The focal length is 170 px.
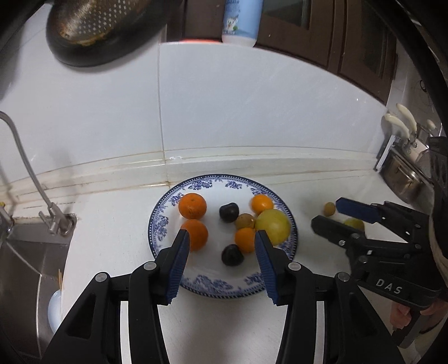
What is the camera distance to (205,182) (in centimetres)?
30.4

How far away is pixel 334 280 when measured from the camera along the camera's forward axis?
0.064 meters

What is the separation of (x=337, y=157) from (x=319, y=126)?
124 millimetres

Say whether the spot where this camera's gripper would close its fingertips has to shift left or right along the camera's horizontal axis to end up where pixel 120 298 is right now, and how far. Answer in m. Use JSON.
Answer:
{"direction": "left", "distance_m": 0.051}

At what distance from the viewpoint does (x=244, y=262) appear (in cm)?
20.4

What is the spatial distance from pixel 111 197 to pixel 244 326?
29.5 centimetres

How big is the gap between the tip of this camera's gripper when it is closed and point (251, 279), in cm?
9.5

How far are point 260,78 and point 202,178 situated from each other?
20.2 centimetres

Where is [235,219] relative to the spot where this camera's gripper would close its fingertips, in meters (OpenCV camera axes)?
(0.020, 0.009, 0.118)

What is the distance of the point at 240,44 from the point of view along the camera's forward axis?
0.626 feet

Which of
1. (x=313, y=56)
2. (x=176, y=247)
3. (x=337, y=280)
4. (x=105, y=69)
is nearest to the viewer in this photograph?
(x=337, y=280)

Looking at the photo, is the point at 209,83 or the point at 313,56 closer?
the point at 209,83

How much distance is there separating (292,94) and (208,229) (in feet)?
0.898

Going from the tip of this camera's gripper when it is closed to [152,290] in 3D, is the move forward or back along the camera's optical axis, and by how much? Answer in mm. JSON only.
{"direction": "back", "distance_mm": 66}

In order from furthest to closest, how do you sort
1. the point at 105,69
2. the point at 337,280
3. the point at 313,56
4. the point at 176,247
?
1. the point at 313,56
2. the point at 105,69
3. the point at 176,247
4. the point at 337,280

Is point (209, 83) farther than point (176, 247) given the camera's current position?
Yes

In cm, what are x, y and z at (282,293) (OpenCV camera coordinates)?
(2.8, 4.9, 6.7)

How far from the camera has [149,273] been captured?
7.1 centimetres

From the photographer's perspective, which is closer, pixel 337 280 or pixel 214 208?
pixel 337 280

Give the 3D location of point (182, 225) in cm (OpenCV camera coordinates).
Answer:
(-4.8, 4.4, 20.4)

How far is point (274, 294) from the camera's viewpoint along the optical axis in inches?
2.77

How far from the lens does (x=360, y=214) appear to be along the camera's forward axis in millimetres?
136

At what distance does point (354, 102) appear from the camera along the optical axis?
0.923 ft

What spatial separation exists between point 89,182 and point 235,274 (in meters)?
0.303

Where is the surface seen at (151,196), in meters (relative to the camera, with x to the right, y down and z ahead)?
(-0.123, 0.012, 0.284)

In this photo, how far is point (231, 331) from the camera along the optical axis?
5.53 inches

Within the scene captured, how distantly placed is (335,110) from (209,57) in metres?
0.291
